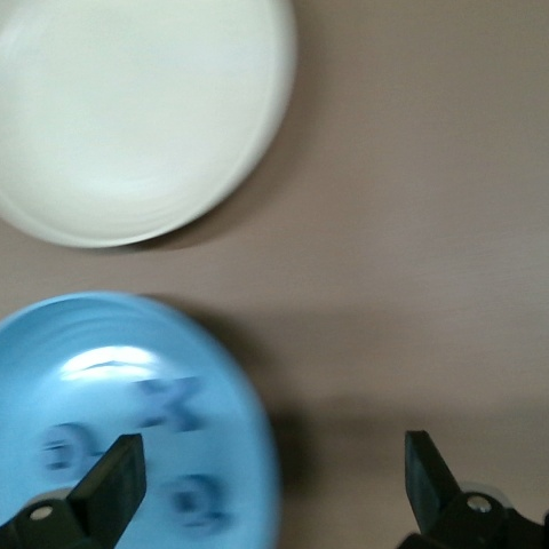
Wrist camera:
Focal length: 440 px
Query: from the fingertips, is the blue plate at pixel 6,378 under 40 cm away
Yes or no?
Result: Yes.
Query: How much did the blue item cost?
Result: The photo can't tell you what it cost.
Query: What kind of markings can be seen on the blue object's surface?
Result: It has darker blue, blurry markings that look like letters or symbols.
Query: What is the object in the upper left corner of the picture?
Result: It is a round, cream-white plate that is partly out of view.
